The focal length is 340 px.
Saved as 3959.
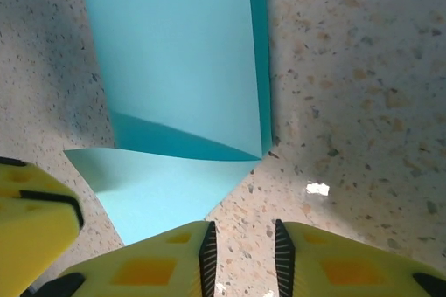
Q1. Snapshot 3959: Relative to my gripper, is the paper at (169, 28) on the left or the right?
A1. Left.

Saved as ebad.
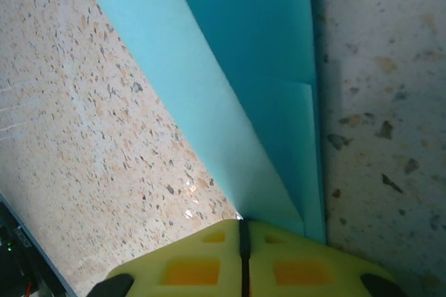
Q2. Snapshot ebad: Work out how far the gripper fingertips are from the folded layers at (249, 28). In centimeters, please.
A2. Approx. 5.7 cm.

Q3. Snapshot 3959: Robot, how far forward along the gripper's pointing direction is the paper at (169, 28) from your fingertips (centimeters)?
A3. Approx. 5.2 cm.

